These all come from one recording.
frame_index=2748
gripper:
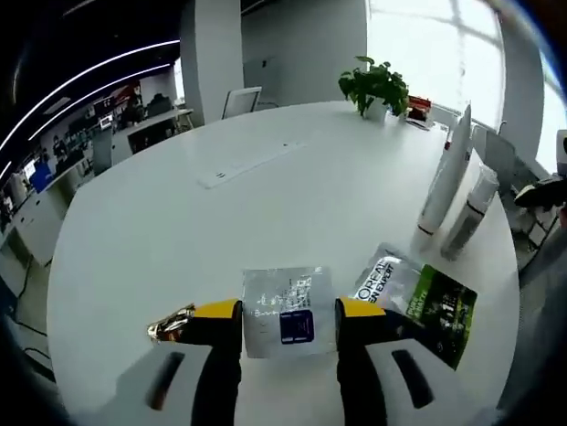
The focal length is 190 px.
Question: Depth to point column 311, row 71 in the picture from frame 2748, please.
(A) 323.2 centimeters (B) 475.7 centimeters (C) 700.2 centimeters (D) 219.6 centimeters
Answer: D

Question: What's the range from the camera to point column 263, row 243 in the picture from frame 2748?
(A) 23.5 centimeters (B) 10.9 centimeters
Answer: A

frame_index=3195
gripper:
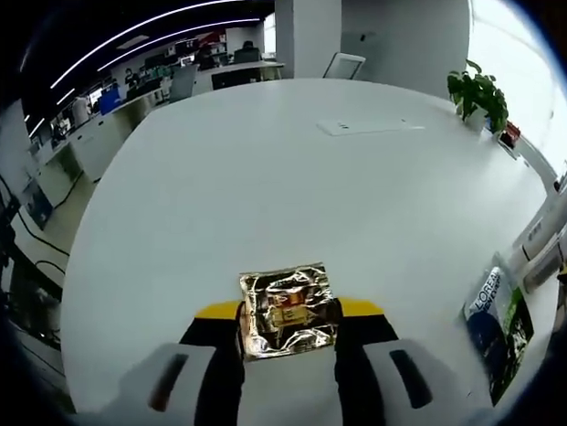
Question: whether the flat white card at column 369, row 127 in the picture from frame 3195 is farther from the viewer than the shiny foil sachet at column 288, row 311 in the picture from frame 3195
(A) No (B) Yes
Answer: B

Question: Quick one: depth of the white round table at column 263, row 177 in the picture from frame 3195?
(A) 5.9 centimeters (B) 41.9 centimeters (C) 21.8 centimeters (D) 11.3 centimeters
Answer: C

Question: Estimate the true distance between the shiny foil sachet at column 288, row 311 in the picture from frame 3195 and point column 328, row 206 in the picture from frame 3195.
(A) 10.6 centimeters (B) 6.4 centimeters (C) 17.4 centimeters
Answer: A

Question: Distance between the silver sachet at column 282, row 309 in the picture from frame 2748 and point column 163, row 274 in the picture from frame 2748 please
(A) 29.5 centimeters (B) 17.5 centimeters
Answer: B

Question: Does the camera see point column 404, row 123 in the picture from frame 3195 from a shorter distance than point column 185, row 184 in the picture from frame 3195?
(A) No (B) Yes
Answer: A

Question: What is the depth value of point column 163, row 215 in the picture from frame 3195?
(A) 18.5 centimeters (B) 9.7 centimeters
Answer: A

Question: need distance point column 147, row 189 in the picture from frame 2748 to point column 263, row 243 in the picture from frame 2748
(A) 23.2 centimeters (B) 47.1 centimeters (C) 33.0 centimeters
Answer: C

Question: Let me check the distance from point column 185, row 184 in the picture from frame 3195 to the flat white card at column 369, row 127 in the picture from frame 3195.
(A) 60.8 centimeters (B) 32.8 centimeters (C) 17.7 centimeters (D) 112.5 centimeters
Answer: B

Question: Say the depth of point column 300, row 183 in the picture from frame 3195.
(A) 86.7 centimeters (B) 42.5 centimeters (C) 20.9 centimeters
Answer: C

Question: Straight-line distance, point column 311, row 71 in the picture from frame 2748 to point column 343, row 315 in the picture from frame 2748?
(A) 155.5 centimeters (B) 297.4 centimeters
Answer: B

